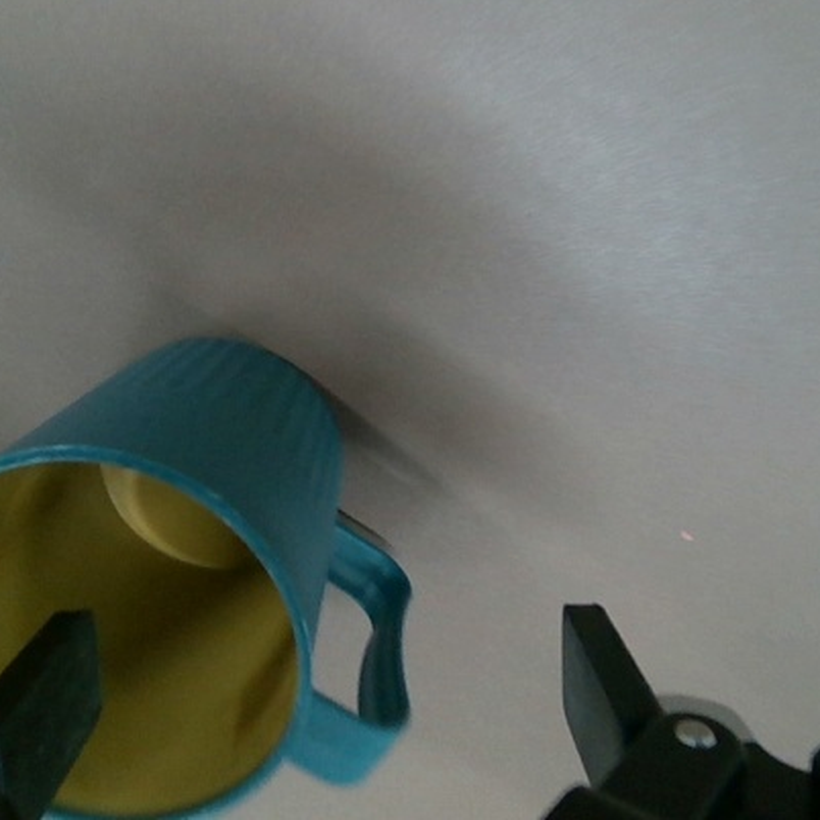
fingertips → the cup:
8.6 centimeters
